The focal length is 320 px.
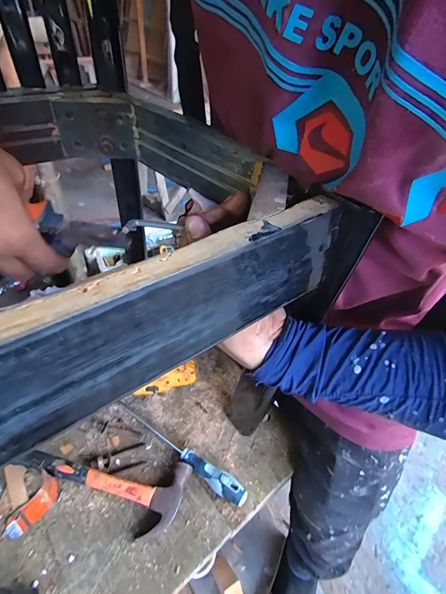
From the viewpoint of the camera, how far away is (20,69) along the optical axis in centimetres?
37.1

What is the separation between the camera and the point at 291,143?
8.38 inches

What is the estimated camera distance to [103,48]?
0.391 m

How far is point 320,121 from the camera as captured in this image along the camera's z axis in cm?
19.3

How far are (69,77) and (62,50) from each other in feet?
0.088

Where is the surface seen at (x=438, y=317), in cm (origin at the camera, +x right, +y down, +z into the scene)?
(21.4, 2.0, 31.4)

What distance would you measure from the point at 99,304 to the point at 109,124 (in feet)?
1.136

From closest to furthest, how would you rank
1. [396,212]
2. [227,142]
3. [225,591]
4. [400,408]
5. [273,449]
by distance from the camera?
[396,212] → [400,408] → [227,142] → [273,449] → [225,591]

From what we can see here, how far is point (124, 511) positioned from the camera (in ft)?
1.435

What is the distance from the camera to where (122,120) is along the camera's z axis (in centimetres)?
38.6

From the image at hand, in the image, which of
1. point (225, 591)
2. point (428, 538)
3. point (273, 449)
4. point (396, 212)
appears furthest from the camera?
point (428, 538)

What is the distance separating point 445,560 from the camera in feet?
3.062

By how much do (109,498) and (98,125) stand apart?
0.497 metres

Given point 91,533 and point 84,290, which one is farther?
point 91,533

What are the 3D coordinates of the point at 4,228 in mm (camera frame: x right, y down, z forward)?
(-154, -48, 222)

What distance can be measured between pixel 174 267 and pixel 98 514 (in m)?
0.444

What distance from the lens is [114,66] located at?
1.331ft

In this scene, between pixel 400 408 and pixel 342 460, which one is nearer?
pixel 400 408

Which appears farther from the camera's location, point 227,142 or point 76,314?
point 227,142

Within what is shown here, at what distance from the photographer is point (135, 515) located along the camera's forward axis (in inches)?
17.09

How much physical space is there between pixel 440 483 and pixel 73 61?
4.853 ft

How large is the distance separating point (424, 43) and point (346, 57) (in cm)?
5.4

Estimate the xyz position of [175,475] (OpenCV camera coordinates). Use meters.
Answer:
(-0.069, 0.259, 0.457)
